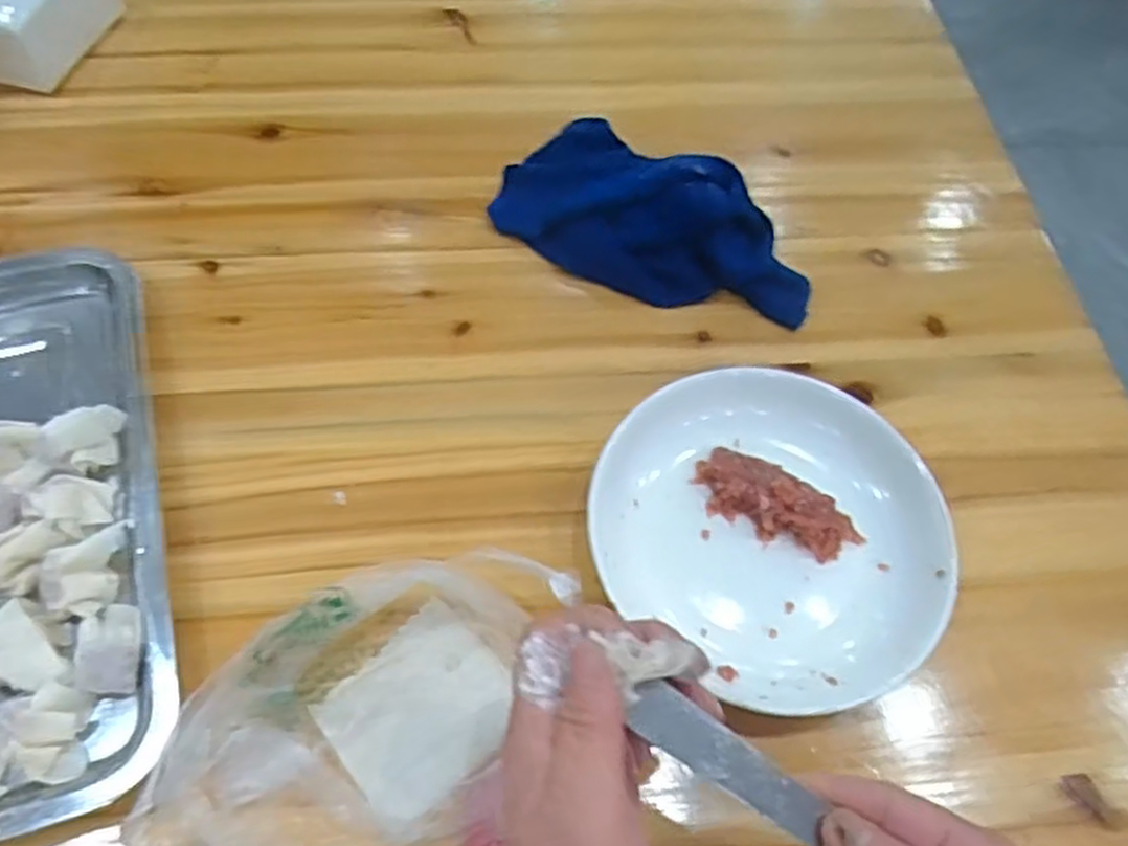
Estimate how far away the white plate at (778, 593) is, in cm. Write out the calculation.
Opposite edges: (587, 542), (957, 542)
True size ~ 18.7 cm
Size in pixels = 957 - 587 = 370 px
Focal length ~ 830 px
Distance from the camera = focal length * true size / size in pixels = 830 * 18.7 / 370 = 41.9 cm
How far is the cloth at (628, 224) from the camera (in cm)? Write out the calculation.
Opposite edges: (500, 185), (810, 287)
True size ~ 20.1 cm
Size in pixels = sqrt((810 - 500)**2 + (287 - 185)**2) = 326 px
Distance from the camera = focal length * true size / size in pixels = 830 * 20.1 / 326 = 51.2 cm
